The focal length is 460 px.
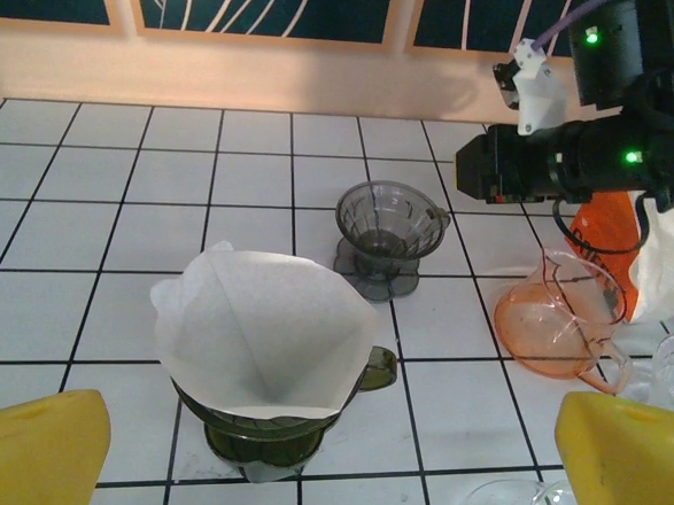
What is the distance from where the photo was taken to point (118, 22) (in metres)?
0.555

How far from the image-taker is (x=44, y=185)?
1.708 ft

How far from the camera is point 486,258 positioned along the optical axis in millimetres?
531

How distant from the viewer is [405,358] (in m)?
0.435

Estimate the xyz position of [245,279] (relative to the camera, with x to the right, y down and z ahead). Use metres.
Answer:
(-0.051, 0.015, 0.250)

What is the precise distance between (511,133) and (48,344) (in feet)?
1.462

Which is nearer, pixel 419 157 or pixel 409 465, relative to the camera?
pixel 409 465

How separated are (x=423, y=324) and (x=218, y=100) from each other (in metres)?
0.431

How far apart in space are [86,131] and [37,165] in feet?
0.269

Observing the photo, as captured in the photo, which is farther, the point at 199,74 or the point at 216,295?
the point at 199,74

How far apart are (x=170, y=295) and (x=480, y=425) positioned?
302mm

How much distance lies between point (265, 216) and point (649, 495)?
485 millimetres

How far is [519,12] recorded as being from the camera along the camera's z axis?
0.591 metres

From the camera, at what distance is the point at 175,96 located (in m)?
0.637

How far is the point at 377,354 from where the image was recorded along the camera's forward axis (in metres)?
0.253

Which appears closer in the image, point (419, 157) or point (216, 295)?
point (216, 295)

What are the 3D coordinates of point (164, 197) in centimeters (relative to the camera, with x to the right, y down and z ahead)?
(-20.4, -6.4, 53.1)

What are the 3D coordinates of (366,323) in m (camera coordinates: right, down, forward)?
(0.015, 0.037, 0.236)

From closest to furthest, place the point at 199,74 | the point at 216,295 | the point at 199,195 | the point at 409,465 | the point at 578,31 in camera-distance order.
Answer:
1. the point at 216,295
2. the point at 578,31
3. the point at 409,465
4. the point at 199,195
5. the point at 199,74

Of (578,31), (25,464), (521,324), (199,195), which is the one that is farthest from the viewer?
(199,195)

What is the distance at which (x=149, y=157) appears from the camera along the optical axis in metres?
0.573

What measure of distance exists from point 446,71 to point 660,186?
415mm

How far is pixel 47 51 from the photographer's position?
57.3 centimetres
